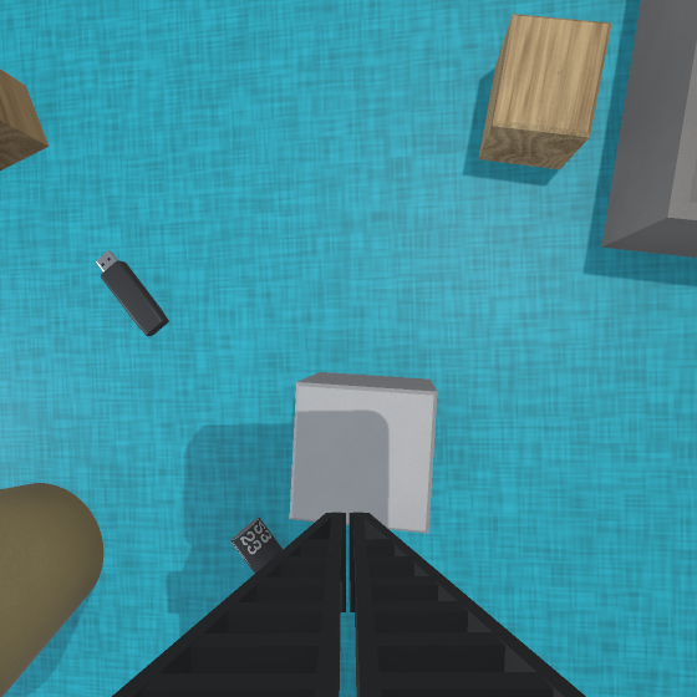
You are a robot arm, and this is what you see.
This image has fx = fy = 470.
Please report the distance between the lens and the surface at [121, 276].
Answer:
0.199 meters
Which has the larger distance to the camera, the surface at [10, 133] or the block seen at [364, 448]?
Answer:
the surface at [10, 133]
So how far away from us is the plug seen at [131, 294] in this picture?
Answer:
0.199 meters
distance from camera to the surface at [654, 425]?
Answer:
0.182 meters
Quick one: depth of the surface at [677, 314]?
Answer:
0.180 meters
